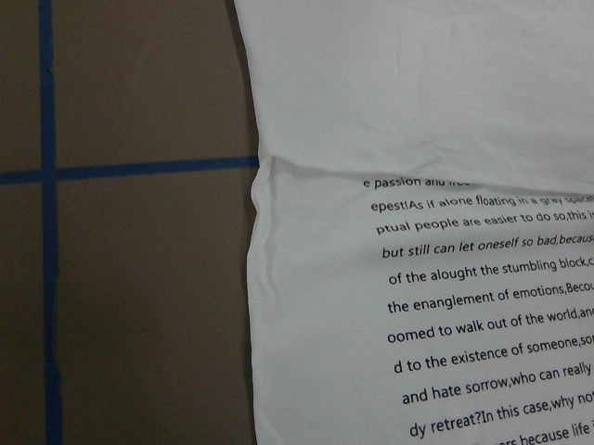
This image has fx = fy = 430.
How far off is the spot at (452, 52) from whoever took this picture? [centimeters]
43.2

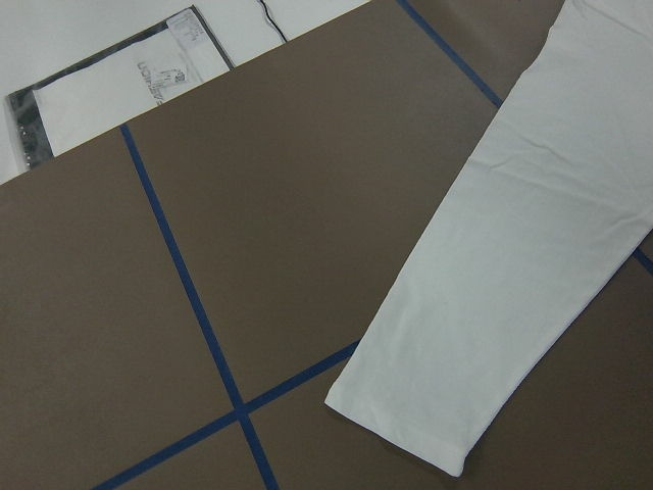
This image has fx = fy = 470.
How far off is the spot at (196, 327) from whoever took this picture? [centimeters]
48.2

